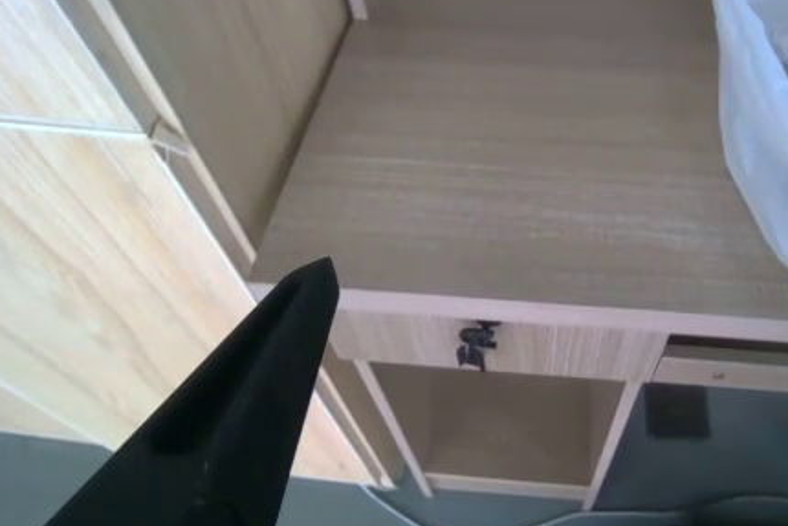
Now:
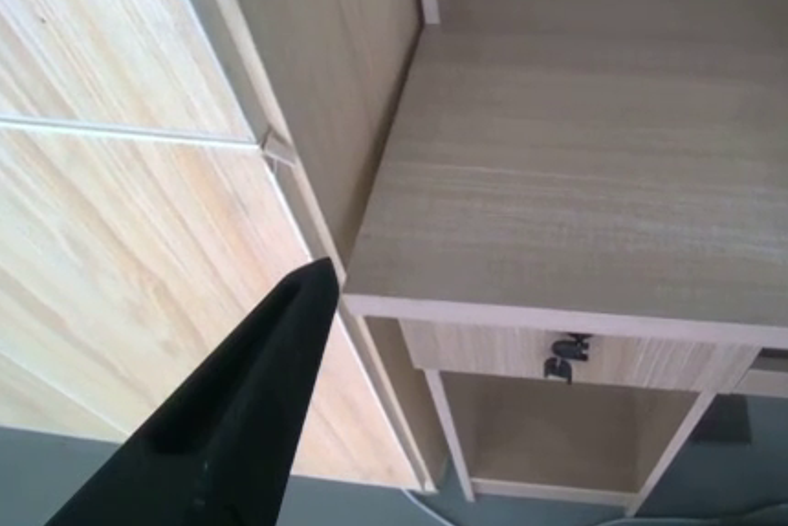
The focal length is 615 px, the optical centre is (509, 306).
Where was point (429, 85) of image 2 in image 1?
[351, 79]
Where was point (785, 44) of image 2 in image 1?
[707, 38]
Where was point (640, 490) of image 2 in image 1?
[591, 483]
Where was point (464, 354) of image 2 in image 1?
[383, 344]
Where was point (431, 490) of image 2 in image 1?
[388, 485]
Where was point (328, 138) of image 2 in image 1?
[232, 129]
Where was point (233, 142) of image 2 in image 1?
[120, 131]
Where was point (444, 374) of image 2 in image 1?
[374, 366]
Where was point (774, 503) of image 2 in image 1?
[730, 496]
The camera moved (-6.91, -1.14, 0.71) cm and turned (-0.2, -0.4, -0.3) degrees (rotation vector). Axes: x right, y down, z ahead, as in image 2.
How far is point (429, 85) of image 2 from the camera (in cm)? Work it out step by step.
In image 1: (351, 79)
Lens distortion: small
Without the rotation = (351, 79) rotated by (0.2, 0.4, 0.3) degrees = (357, 76)
Disparity in x = 357 − 429 = -72 px
Pixels from centre = 357 − 509 = -152 px
Depth = (focal length × move right − pixels from centre × move ahead) / disparity = (615 × (-6.91) − (-152) × 0.71) / (-72) = (-4249.65 − (-107.92)) / (-72) = -4141.73 / (-72) = 57.5 cm
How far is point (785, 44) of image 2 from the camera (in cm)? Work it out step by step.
In image 1: (707, 38)
Lens distortion: small
Without the rotation = (707, 38) rotated by (0.2, 0.4, 0.3) degrees = (713, 36)
Disparity in x = 713 − 785 = -72 px
Pixels from centre = 713 − 509 = 204 px
Depth = (focal length × move right − pixels from centre × move ahead) / disparity = (615 × (-6.91) − 204 × 0.71) / (-72) = (-4249.65 − 144.84) / (-72) = -4394.49 / (-72) = 61.0 cm
